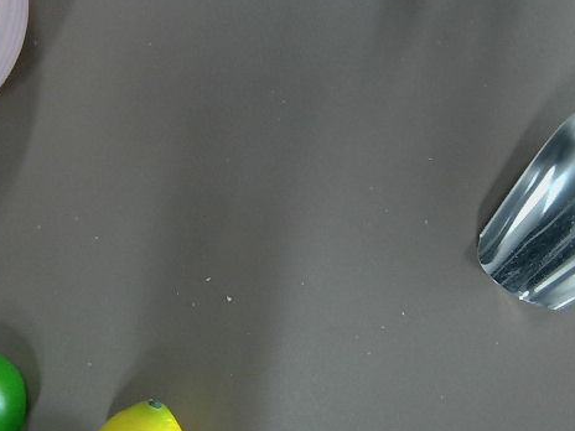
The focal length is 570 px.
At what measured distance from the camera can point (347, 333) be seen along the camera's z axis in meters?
0.390

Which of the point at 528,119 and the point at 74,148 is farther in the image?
the point at 74,148

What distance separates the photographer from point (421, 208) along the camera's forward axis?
381mm

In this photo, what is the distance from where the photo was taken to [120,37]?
1.276ft

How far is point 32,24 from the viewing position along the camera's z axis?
1.292 feet

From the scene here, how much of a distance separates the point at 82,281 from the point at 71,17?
182 mm

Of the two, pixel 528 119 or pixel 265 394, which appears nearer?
pixel 528 119

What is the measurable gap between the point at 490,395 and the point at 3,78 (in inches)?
14.59

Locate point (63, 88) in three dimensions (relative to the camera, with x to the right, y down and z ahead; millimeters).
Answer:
(-154, -88, 394)

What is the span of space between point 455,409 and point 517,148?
17.9 centimetres

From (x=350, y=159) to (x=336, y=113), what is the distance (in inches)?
1.27

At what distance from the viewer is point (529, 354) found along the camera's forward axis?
0.382 meters

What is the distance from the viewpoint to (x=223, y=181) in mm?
390

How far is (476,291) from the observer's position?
382mm

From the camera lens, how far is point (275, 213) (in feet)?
1.275

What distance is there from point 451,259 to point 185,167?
0.623 feet

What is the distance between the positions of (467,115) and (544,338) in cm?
15.6

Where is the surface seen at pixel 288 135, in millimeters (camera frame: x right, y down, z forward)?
(0, -54, 385)

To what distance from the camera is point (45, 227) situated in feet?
1.317

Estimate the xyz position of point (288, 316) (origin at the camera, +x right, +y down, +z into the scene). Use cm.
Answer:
(0.1, 6.8, 39.3)
